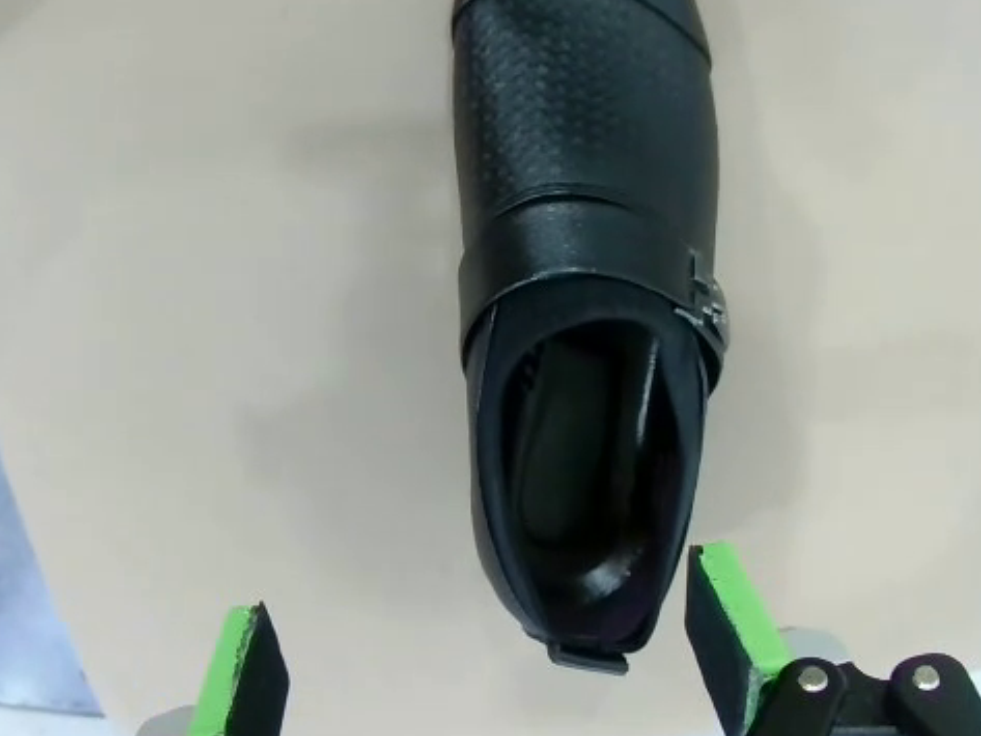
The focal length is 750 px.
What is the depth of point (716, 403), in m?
0.28
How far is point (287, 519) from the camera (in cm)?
31.6
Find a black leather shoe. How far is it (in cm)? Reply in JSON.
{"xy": [585, 131], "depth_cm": 19.4}
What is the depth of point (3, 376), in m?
0.30
